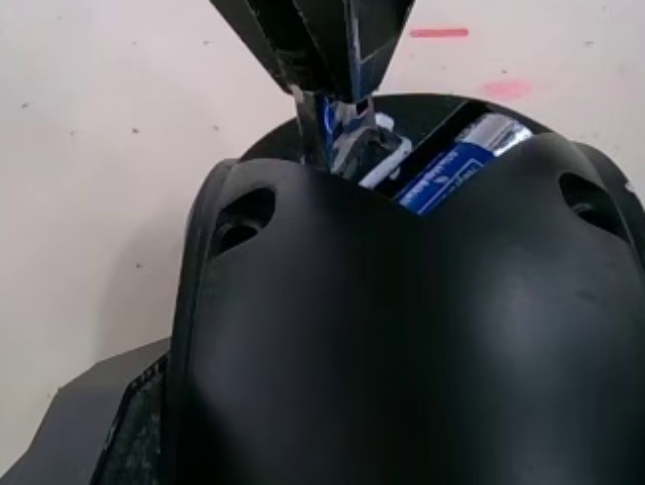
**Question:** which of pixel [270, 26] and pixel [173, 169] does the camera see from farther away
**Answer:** Pixel [173, 169]

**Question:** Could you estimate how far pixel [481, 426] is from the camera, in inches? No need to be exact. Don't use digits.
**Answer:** Three inches

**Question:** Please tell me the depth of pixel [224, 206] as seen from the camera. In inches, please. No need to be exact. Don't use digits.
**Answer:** Four inches

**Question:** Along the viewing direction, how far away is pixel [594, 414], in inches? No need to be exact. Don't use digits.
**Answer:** Three inches

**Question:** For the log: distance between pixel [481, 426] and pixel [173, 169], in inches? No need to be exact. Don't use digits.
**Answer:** Three inches

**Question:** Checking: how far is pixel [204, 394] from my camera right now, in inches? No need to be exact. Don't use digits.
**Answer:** Three inches

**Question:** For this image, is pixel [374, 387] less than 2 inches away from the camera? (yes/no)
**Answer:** No

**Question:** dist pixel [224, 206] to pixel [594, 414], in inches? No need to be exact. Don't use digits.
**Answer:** Two inches

